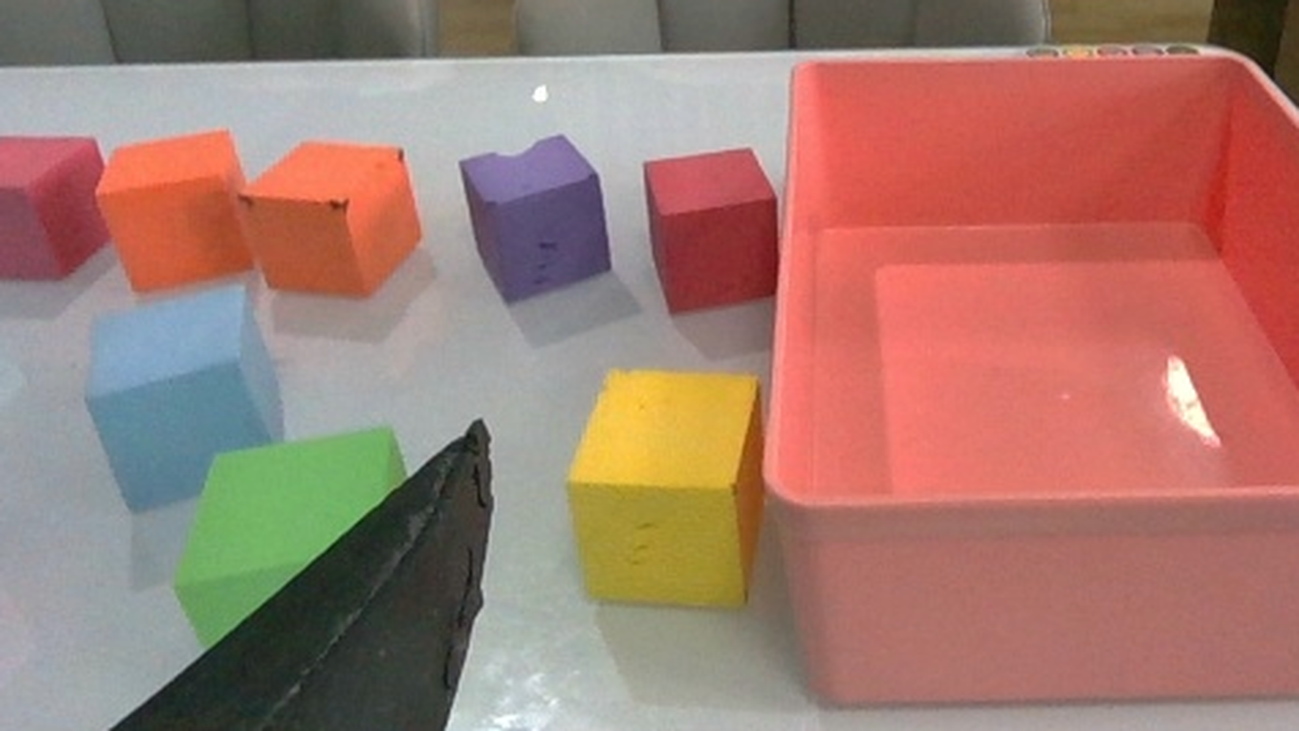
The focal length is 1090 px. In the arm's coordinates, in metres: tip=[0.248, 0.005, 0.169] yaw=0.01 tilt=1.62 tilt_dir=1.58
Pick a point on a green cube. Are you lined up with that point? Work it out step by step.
Green cube: pixel (285, 522)
Where the gripper would land if lowered straight down: below the picture
Error right in the picture ≈ -0.189 m
Error up in the picture ≈ 0.189 m
Picture right, in the arm's axes = (cos(yaw), sin(yaw)) = (cos(0.01), sin(0.01)) = (1.000, 0.010)
Picture up, in the arm's axes = (-sin(yaw), cos(yaw)) = (-0.010, 1.000)
Move = error right × picture right + error up × picture up = -0.189 × (1.000, 0.010) + 0.189 × (-0.010, 1.000) = (-0.191, 0.187) m
Target = tip + move = (0.248, 0.005) + (-0.191, 0.187) = (0.057, 0.192) m
Distance to move = √((-0.191)² + 0.187²) = 0.267 m
Lined up (within 0.02 m)? 0.267 ≥ 0.02, so no
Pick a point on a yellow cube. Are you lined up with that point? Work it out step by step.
Yellow cube: pixel (667, 481)
Where the gripper would land if lowered straight down: below the picture
Error right in the picture ≈ -0.064 m
Error up in the picture ≈ 0.207 m
Picture right, in the arm's axes = (cos(yaw), sin(yaw)) = (cos(0.01), sin(0.01)) = (1.000, 0.010)
Picture up, in the arm's axes = (-sin(yaw), cos(yaw)) = (-0.010, 1.000)
Move = error right × picture right + error up × picture up = -0.064 × (1.000, 0.010) + 0.207 × (-0.010, 1.000) = (-0.066, 0.206) m
Target = tip + move = (0.248, 0.005) + (-0.066, 0.206) = (0.182, 0.211) m
Distance to move = √((-0.066)² + 0.206²) = 0.216 m
Lined up (within 0.02 m)? 0.216 ≥ 0.02, so no
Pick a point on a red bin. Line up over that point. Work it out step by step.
Red bin: pixel (1109, 593)
Where the gripper would land if lowered straight down: below the picture
Error right in the picture ≈ 0.076 m
Error up in the picture ≈ 0.158 m
Picture right, in the arm's axes = (cos(yaw), sin(yaw)) = (cos(0.01), sin(0.01)) = (1.000, 0.010)
Picture up, in the arm's axes = (-sin(yaw), cos(yaw)) = (-0.010, 1.000)
Move = error right × picture right + error up × picture up = 0.076 × (1.000, 0.010) + 0.158 × (-0.010, 1.000) = (0.074, 0.159) m
Target = tip + move = (0.248, 0.005) + (0.074, 0.159) = (0.322, 0.164) m
Distance to move = √(0.074² + 0.159²) = 0.175 m
Already lined up (within 0.02 m)? 0.175 ≥ 0.02, so no
